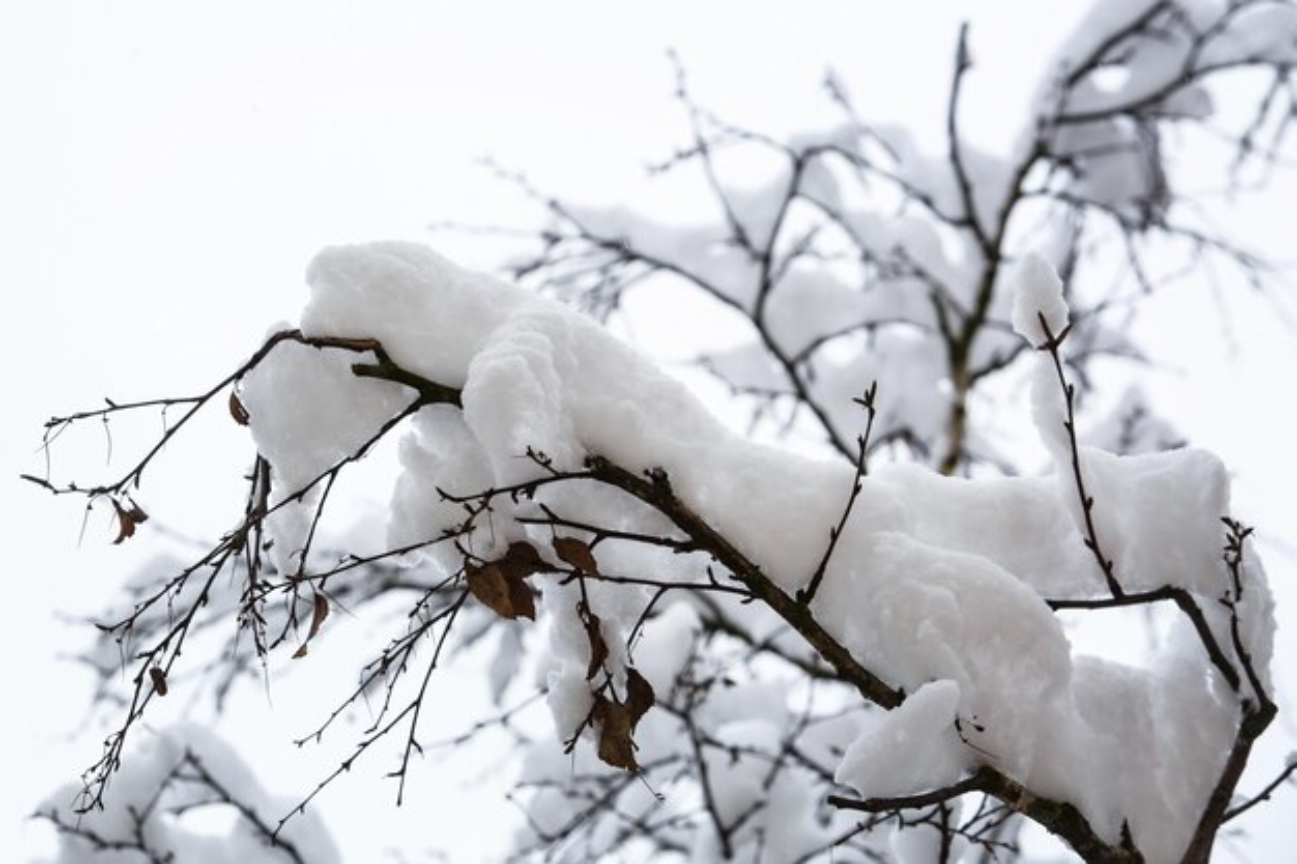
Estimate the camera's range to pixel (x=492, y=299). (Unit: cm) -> about 86.0 centimetres
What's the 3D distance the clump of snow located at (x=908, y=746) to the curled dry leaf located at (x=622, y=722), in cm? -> about 14.3 centimetres
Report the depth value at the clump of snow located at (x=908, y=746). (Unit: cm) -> about 72.9 centimetres
